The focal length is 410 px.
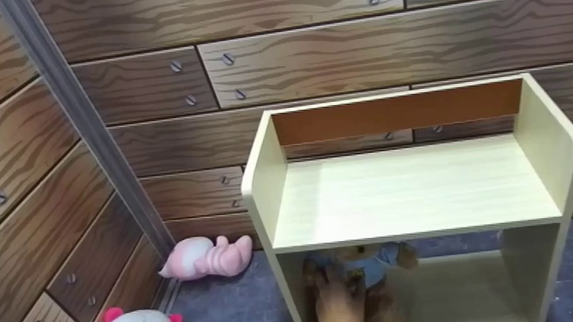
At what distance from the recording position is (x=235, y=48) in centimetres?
73.0

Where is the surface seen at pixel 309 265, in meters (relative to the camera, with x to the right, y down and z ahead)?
(0.040, 0.185, 0.717)

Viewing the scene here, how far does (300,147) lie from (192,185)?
9.79 inches

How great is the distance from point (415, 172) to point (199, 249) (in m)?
0.537

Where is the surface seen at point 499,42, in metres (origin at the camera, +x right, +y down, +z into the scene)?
(0.349, -0.195, 0.650)

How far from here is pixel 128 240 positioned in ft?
3.046

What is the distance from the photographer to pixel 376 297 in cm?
72.5

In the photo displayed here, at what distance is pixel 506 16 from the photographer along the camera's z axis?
24.81 inches

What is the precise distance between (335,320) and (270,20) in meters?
0.486

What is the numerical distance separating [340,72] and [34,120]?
20.19 inches

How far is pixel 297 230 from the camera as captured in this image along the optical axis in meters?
0.576

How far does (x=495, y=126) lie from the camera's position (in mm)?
717

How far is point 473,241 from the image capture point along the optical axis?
83.9 centimetres

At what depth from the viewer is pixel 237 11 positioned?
0.694m

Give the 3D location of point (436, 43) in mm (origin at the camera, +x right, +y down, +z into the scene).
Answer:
(247, -195, 671)

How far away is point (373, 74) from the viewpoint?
72.3 cm
